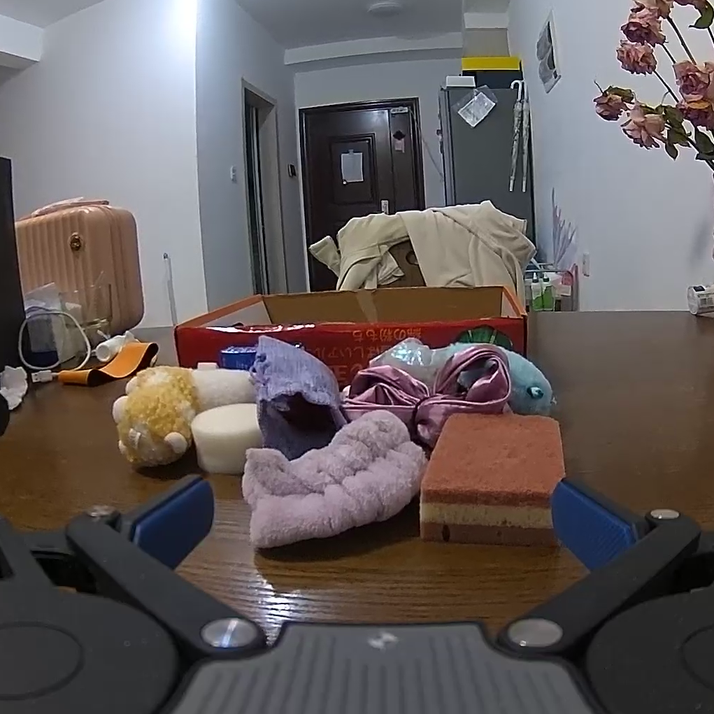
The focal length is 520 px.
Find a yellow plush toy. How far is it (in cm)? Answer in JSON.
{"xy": [158, 413], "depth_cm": 32.4}
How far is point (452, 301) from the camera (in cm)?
65.2
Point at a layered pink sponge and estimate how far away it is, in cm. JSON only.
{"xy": [496, 476], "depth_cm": 24.4}
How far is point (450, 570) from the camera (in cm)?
22.2
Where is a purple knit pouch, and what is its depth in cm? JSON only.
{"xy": [289, 389], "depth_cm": 31.0}
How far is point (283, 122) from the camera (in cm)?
437.1
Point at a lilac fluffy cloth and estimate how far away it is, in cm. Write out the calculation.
Location: (331, 480)
Edges: (248, 504), (425, 452)
Size in the image = √((425 - 248)² + (504 - 452)²) = 184 px
Actual size ≈ 9.8 cm
Depth = focal length · actual size / size in the image = 520 · 9.8 / 184 = 27.7 cm
